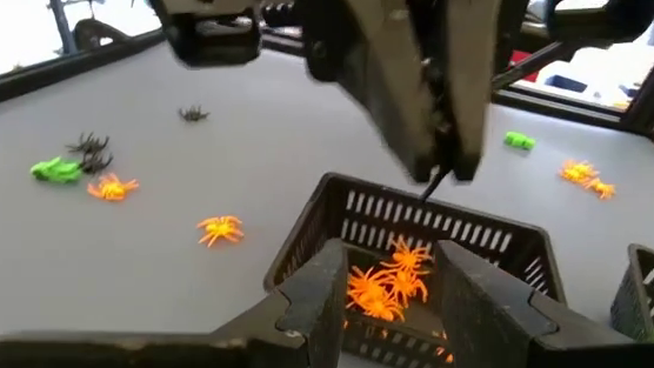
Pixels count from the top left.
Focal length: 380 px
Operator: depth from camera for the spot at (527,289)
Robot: 6.9 centimeters
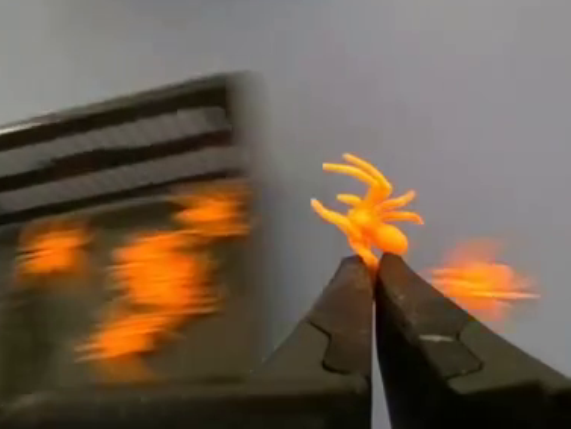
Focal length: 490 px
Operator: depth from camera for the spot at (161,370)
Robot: 19.3 centimeters
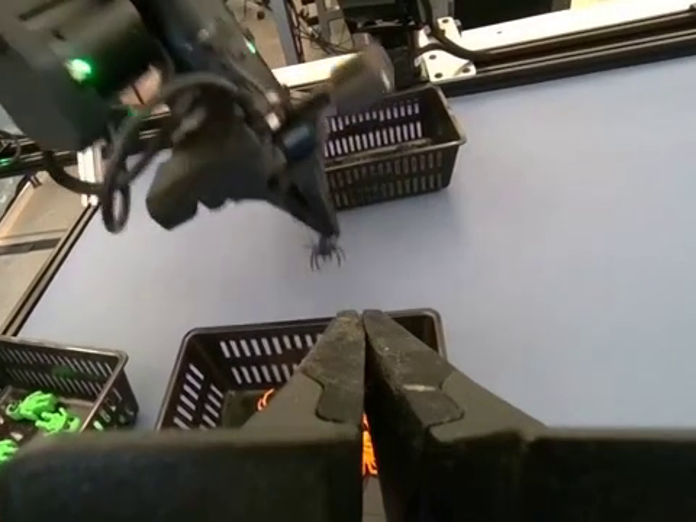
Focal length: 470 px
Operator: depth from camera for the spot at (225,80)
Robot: 24.4 centimeters
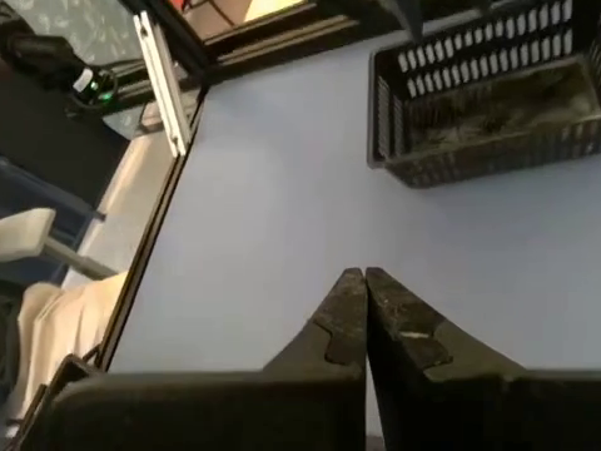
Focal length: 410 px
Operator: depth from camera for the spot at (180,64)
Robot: 48.6 centimeters
